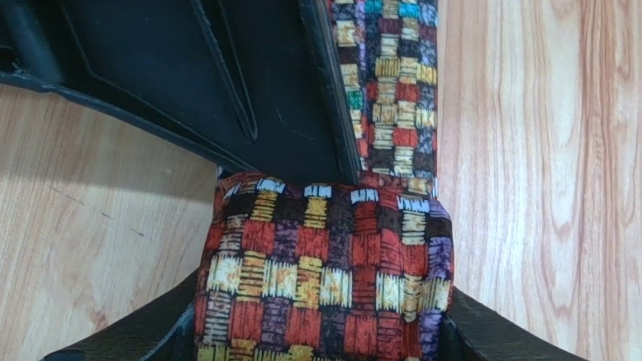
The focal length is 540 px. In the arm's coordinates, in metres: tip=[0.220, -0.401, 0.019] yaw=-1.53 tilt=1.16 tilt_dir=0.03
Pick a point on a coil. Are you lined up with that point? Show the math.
Coil: pixel (325, 301)
Where the gripper would land if lowered straight down: (317, 263)
Error right in the picture: about -0.001 m
Error up in the picture: about -0.014 m
Picture right, in the arm's axes = (cos(yaw), sin(yaw)) = (cos(-1.53), sin(-1.53)) = (0.041, -0.999)
Picture up, in the arm's axes = (-sin(yaw), cos(yaw)) = (0.999, 0.041)
Move = error right * picture right + error up * picture up = -0.001 * (0.041, -0.999) + (-0.014) * (0.999, 0.041) = (-0.014, 0.000) m
Target = tip + move = (0.220, -0.401) + (-0.014, 0.000) = (0.206, -0.401) m
Length of the move = sqrt((-0.014)^2 + 0.000^2) = 0.014 m
Lined up (within 0.02 m)? 0.014 < 0.02, so yes
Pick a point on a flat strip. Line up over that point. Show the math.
Flat strip: pixel (393, 41)
Where the gripper would land if lowered straight down: (317, 263)
Error right in the picture: about 0.022 m
Error up in the picture: about 0.068 m
Picture right, in the arm's axes = (cos(yaw), sin(yaw)) = (cos(-1.53), sin(-1.53)) = (0.041, -0.999)
Picture up, in the arm's axes = (-sin(yaw), cos(yaw)) = (0.999, 0.041)
Move = error right * picture right + error up * picture up = 0.022 * (0.041, -0.999) + 0.068 * (0.999, 0.041) = (0.069, -0.019) m
Target = tip + move = (0.220, -0.401) + (0.069, -0.019) = (0.289, -0.420) m
Length of the move = sqrt(0.069^2 + (-0.019)^2) = 0.072 m
Lined up before moving (within 0.02 m)? 0.072 >= 0.02, so no
